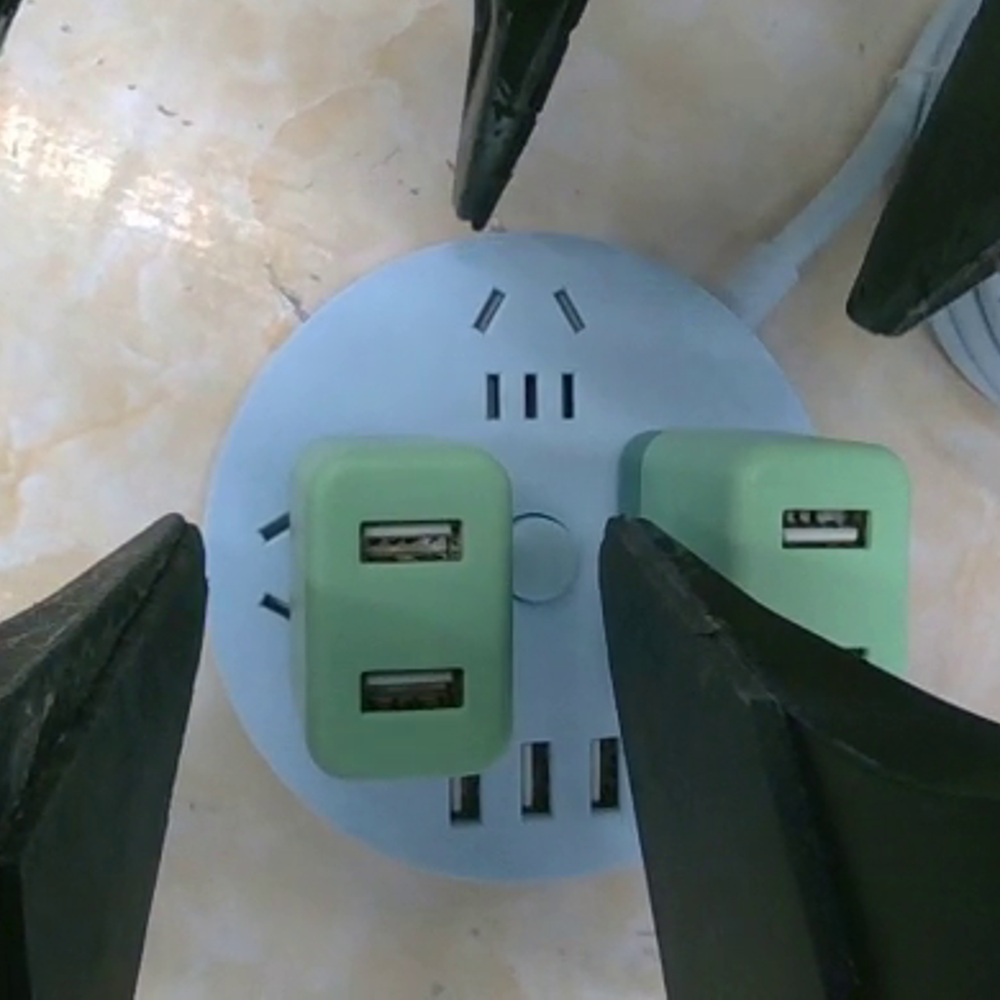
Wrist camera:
- Judging by the image, how wide do you think the green plug at pixel (401, 501) is in inches? Digits only.
= 1.0
- What size is the green plug at pixel (401, 501) along its longest edge in inches? Digits only.
= 1.6
- How far is the pale blue round socket at pixel (493, 314) from where the picture was taken in inches? Digits only.
= 7.2
- Distance of the green plug at pixel (401, 501) from the lens in inches? Digits only.
= 5.2
